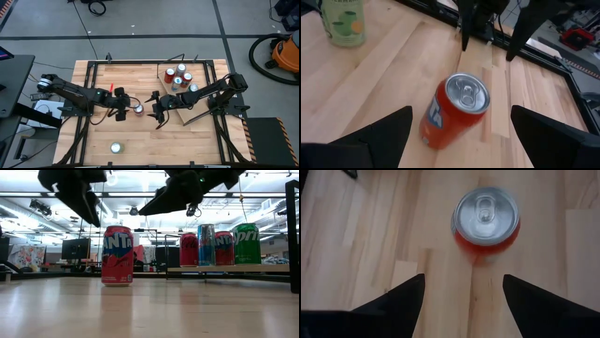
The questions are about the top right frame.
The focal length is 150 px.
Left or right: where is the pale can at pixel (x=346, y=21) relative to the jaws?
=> left
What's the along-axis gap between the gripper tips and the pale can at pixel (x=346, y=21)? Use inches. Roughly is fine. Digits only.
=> 7
